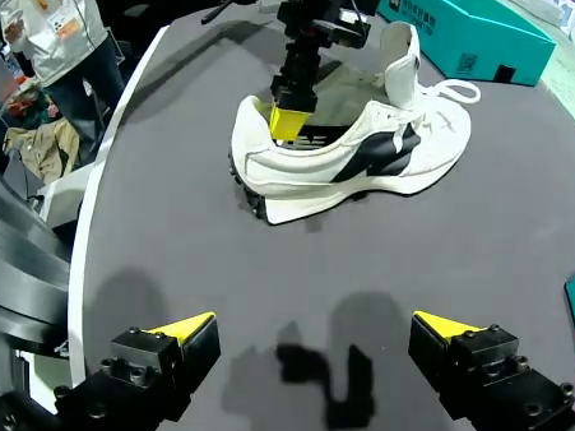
- What's the depth of the point at x=309, y=352 in this frame?
- 8.7 in.
- What's the depth of the dark counter at x=195, y=248 in this frame?
- 11.3 in.
- What's the depth of the shoe at x=347, y=151 in this frame?
- 8.6 in.
- What's the depth of the point at x=478, y=179 in this frame?
- 11.1 in.
- What's the depth of the point at x=465, y=254 in this frame?
- 9.5 in.
- What's the depth of the point at x=180, y=64 in this frame?
- 19.8 in.
- If I'm looking through this camera, how far away is the point at x=138, y=93?
- 18.7 in.
- Please tell me whether the point at x=227, y=134 or the point at x=407, y=422 is farther from the camera.
- The point at x=227, y=134.
